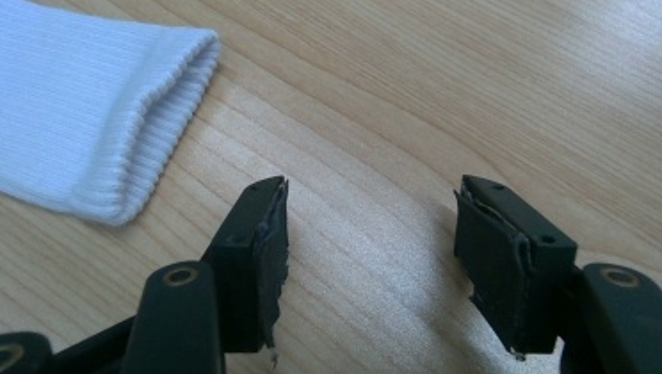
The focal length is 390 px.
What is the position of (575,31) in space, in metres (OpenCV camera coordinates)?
(0.090, -0.058, 0.140)

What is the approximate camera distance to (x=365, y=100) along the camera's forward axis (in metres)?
0.130

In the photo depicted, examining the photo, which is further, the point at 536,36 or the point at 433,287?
the point at 536,36

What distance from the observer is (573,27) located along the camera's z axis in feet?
0.460

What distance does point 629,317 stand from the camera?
0.054m

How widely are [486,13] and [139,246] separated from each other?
0.476ft

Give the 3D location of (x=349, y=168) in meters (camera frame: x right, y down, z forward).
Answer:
(0.006, -0.006, 0.121)

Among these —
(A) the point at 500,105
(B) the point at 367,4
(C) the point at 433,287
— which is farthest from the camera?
(B) the point at 367,4

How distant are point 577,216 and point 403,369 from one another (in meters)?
0.068

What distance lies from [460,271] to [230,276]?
0.218 feet

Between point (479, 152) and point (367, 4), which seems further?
point (367, 4)

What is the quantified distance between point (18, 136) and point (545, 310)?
6.06 inches

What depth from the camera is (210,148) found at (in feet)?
0.410

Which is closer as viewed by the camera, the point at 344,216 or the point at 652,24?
the point at 344,216

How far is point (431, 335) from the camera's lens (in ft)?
0.330

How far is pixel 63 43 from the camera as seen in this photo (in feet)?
0.451

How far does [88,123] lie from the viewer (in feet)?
0.406

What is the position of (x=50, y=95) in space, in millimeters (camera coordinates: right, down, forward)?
(-93, -31, 129)

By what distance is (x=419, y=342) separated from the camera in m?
0.100

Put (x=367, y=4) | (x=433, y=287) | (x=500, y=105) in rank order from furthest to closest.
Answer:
(x=367, y=4), (x=500, y=105), (x=433, y=287)

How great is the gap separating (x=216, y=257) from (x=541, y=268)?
0.186 feet

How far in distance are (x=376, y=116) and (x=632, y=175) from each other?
0.267 ft

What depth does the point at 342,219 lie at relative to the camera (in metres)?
0.114
